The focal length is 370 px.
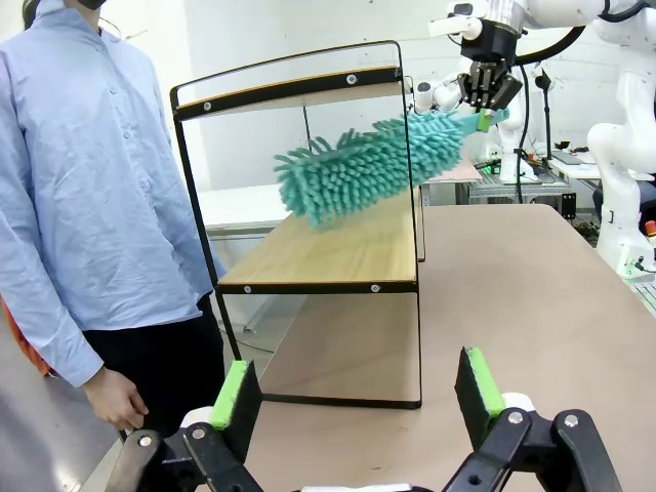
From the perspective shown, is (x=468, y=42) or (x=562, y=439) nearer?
(x=562, y=439)

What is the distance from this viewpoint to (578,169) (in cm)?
176.2

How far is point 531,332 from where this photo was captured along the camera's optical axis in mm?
464

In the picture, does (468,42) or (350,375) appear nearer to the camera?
(350,375)

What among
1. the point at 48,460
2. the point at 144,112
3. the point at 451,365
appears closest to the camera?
the point at 451,365

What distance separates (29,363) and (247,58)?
272.2cm

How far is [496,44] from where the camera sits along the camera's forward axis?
0.464 meters

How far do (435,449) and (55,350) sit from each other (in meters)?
0.534

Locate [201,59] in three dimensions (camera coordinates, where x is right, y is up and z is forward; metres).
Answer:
(-0.710, 1.075, 1.803)

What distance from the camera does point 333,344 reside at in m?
0.518

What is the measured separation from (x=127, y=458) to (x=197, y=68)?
2107 mm

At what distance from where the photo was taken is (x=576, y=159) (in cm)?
200.9

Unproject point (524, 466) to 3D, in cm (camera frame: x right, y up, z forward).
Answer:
(5.6, -6.1, 8.2)

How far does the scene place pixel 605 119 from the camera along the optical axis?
2702mm

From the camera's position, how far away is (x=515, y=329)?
0.478 metres

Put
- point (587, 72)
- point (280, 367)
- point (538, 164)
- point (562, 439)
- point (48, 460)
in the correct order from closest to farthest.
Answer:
point (562, 439) < point (280, 367) < point (48, 460) < point (538, 164) < point (587, 72)

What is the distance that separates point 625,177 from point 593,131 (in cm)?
15.2

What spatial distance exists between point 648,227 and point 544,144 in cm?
201.6

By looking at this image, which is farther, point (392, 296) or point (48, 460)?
point (48, 460)

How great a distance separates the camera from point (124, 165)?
0.535 meters

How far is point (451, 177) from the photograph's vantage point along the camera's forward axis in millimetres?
1789

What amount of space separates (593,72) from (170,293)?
384.7cm

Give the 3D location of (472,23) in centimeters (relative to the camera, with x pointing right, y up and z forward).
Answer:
(21.3, 33.9, 44.7)
